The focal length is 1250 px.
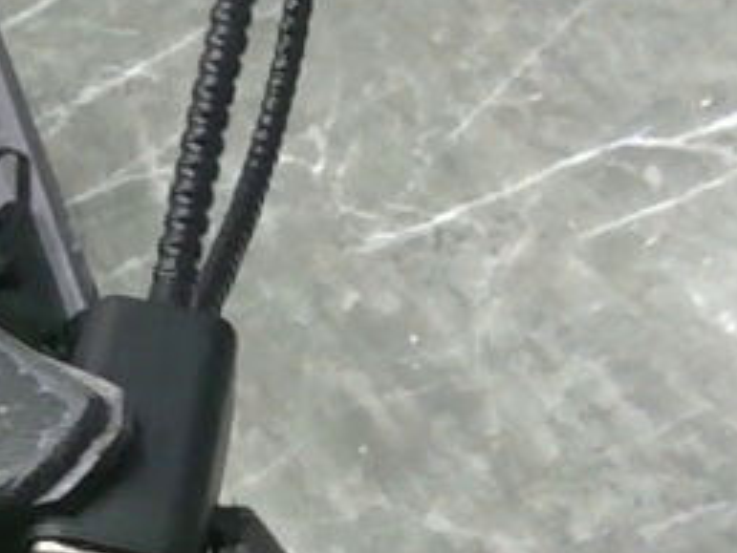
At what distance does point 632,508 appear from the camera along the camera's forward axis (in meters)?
0.40

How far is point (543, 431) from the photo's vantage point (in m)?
0.43

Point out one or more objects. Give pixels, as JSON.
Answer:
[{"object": "small black cable lock", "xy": [167, 428]}]

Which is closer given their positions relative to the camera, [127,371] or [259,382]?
[127,371]

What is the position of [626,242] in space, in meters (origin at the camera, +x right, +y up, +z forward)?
(0.084, 0.011, 0.440)

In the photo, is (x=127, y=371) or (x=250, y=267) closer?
(x=127, y=371)

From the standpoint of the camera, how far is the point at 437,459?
444 millimetres

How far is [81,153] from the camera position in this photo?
60.5 centimetres

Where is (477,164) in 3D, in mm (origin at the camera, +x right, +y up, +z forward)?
(38, 41, 481)

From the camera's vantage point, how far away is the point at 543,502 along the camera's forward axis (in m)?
0.42

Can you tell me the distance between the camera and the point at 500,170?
1.559ft

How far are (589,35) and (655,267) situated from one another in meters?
0.10

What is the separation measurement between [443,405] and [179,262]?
316 mm

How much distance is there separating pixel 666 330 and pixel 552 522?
0.07 metres

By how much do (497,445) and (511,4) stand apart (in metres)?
0.18

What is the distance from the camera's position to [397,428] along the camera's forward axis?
1.499 feet

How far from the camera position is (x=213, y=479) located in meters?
0.12
